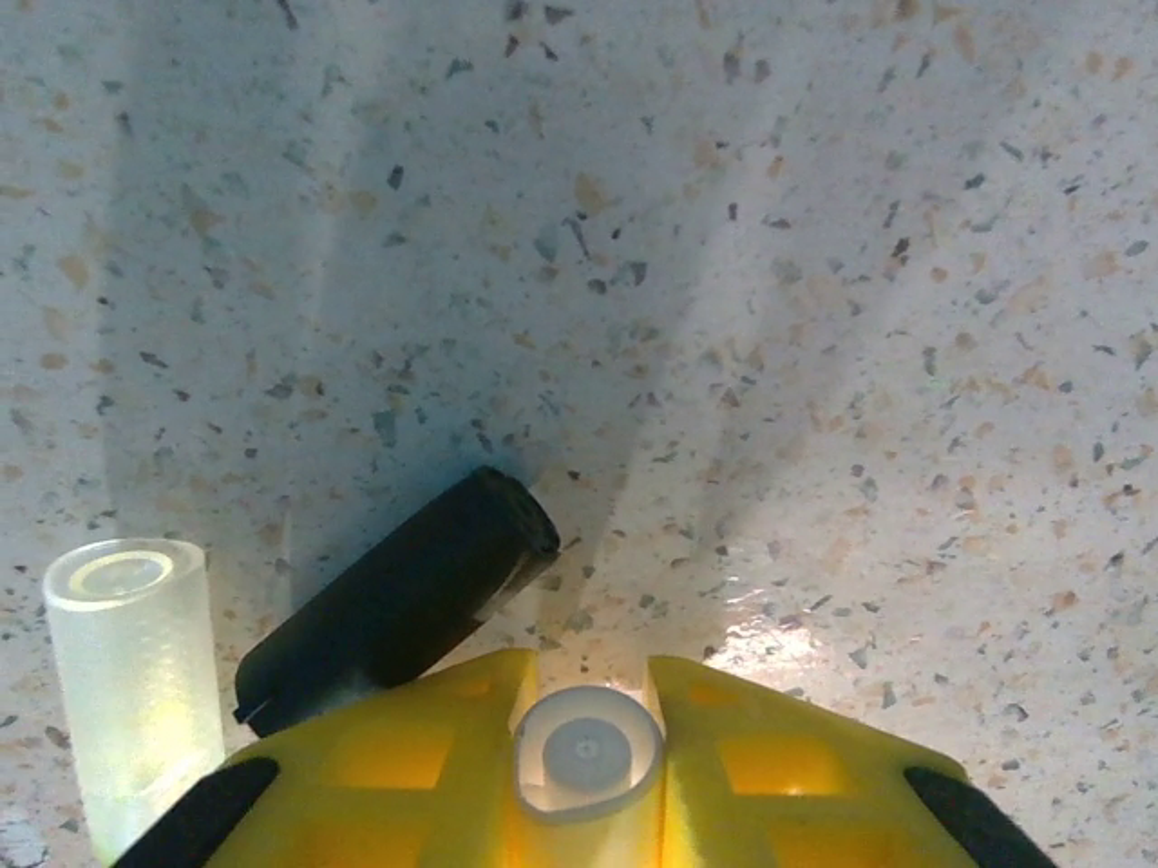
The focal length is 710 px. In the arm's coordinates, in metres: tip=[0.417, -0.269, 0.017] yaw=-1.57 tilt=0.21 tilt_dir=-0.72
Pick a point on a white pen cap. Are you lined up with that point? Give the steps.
White pen cap: pixel (588, 758)
Where the gripper would land: (588, 691)
Gap right in the image ≈ -0.003 m
Gap up in the image ≈ 0.003 m
Image right, in the arm's axes = (cos(yaw), sin(yaw)) = (cos(-1.57), sin(-1.57)) = (0.001, -1.000)
Image up, in the arm's axes = (-sin(yaw), cos(yaw)) = (1.000, 0.001)
Move = gap right × image right + gap up × image up = -0.003 × (0.001, -1.000) + 0.003 × (1.000, 0.001) = (0.003, 0.003) m
New position = tip + move = (0.417, -0.269) + (0.003, 0.003) = (0.420, -0.266) m
Distance to move = √(0.003² + 0.003²) = 0.004 m
Lined up (within 0.02 m)? 0.004 < 0.02, so yes
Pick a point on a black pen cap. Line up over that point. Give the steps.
Black pen cap: pixel (409, 595)
Where the gripper would land: (588, 691)
Gap right in the image ≈ -0.021 m
Gap up in the image ≈ 0.022 m
Image right, in the arm's axes = (cos(yaw), sin(yaw)) = (cos(-1.57), sin(-1.57)) = (0.001, -1.000)
Image up, in the arm's axes = (-sin(yaw), cos(yaw)) = (1.000, 0.001)
Move = gap right × image right + gap up × image up = -0.021 × (0.001, -1.000) + 0.022 × (1.000, 0.001) = (0.022, 0.021) m
New position = tip + move = (0.417, -0.269) + (0.022, 0.021) = (0.439, -0.248) m
Distance to move = √(0.022² + 0.021²) = 0.030 m
Lined up to begin with (within 0.02 m)? 0.030 ≥ 0.02, so no
